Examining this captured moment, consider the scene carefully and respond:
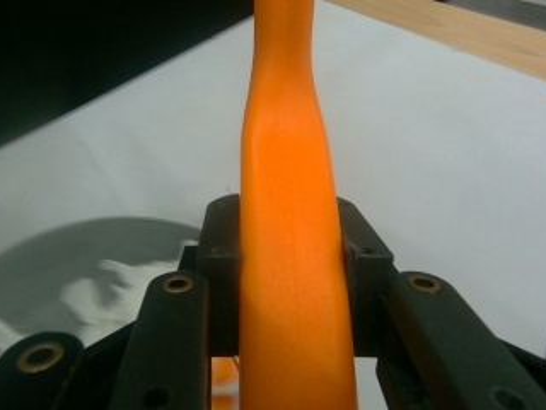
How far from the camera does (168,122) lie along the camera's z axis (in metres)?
0.30

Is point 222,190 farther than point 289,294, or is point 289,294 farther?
point 222,190

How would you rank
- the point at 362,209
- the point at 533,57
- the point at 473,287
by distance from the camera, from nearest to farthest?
the point at 473,287 < the point at 362,209 < the point at 533,57

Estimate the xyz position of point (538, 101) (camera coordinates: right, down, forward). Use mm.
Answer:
(186, -73, 273)

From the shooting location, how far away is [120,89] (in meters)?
0.33

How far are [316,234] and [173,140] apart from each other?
0.23 meters

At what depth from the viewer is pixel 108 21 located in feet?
1.05

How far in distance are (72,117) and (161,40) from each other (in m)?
0.12

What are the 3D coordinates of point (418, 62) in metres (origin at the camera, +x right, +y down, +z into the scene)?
(0.120, -0.118, 0.314)

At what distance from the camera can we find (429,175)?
24.3cm

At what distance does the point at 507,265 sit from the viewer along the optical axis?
20.3 cm

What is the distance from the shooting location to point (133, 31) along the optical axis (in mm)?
341

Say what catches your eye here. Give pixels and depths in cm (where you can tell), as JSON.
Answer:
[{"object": "pan", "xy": [29, 263]}, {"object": "orange utensil", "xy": [290, 212], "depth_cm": 8.6}]

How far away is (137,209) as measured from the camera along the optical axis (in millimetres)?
249

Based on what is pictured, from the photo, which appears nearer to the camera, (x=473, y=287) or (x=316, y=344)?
(x=316, y=344)

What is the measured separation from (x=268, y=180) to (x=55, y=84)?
32.0 cm

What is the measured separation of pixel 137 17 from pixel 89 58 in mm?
59

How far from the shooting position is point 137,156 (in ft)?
0.92
